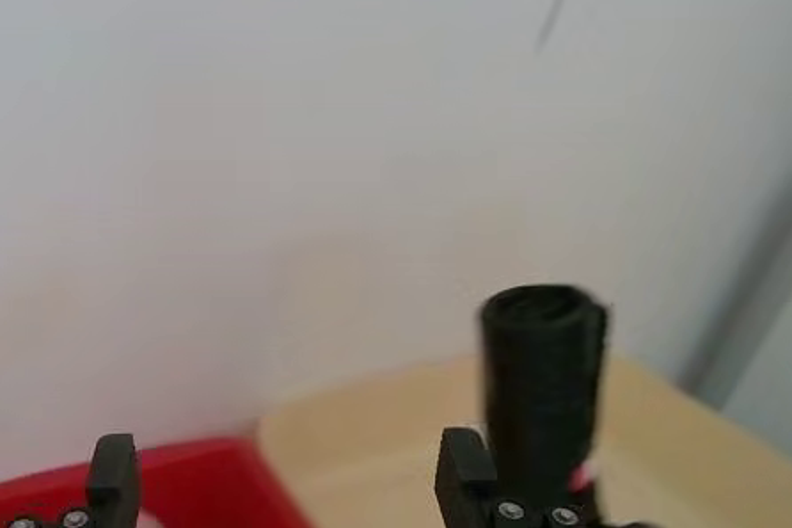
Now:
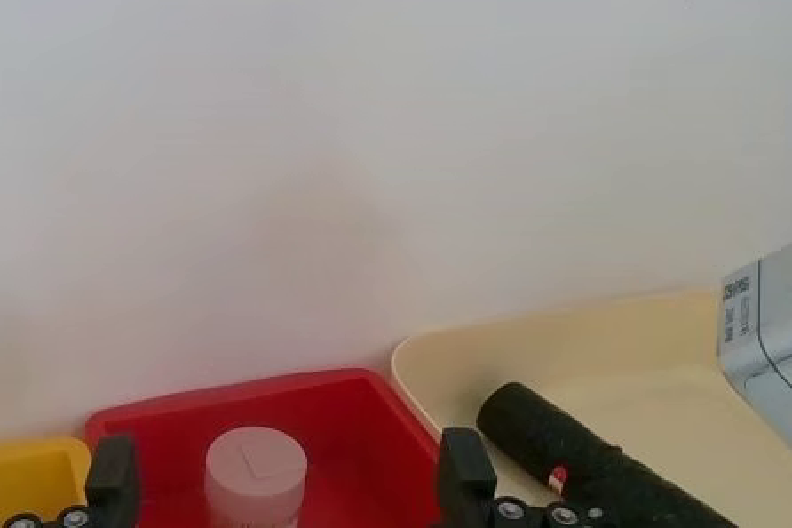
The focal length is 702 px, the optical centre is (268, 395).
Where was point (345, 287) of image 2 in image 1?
[208, 364]
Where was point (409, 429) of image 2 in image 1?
[273, 501]
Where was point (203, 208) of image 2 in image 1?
[57, 298]
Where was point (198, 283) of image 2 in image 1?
[55, 369]
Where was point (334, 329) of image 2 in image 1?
[200, 404]
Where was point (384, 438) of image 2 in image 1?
[251, 509]
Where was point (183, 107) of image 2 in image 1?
[32, 203]
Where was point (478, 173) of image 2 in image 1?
[333, 254]
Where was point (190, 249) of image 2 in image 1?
[46, 337]
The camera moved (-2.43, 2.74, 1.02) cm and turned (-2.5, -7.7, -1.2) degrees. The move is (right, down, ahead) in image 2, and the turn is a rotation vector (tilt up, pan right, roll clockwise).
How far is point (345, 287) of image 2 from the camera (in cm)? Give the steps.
In image 1: (208, 364)
Lens distortion: small
Without the rotation = (208, 364) rotated by (2.5, 7.7, 1.2) degrees = (303, 333)
Parallax in y = 333 - 287 = 46 px
Pixels from centre = 333 - 395 = -62 px
Depth = (focal length * move down - pixels from centre * move ahead) / parallax = (702 * 2.74 - (-62) * 1.02) / 46 = (1923.48 - (-63.24)) / 46 = 1986.72 / 46 = 43.2 cm
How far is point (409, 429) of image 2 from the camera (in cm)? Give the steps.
In image 1: (273, 501)
Lens distortion: small
Without the rotation = (273, 501) rotated by (2.5, 7.7, 1.2) degrees = (366, 472)
Parallax in x = 366 - 409 = -43 px
Pixels from centre = 366 - 268 = 98 px
Depth = (focal length * move right - pixels from centre * move ahead) / parallax = (702 * (-2.43) - 98 * 1.02) / (-43) = (-1705.86 - 99.96) / (-43) = -1805.82 / (-43) = 42.0 cm
